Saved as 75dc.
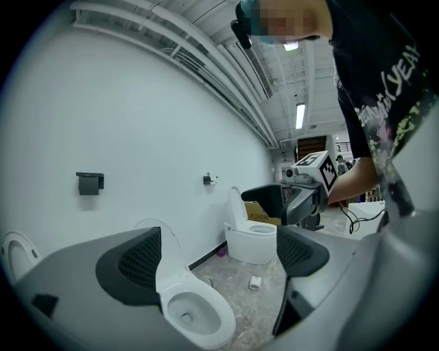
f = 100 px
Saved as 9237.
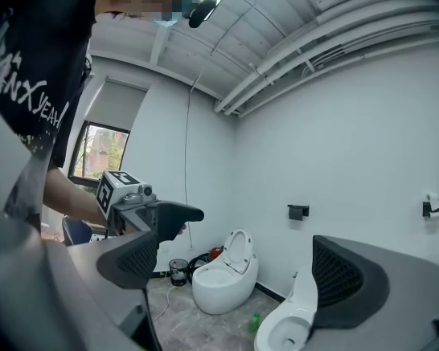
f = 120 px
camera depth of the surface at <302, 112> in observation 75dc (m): 1.77
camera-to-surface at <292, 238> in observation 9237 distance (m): 0.97
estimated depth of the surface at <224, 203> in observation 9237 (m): 1.78
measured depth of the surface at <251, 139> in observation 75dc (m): 2.62
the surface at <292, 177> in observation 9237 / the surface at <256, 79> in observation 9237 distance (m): 1.31
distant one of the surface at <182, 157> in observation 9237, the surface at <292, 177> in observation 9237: surface at <182, 157> in observation 9237
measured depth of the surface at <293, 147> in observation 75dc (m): 4.23
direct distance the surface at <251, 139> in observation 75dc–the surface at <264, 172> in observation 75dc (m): 1.32
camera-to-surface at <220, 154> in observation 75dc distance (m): 1.54
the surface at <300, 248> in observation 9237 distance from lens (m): 0.87
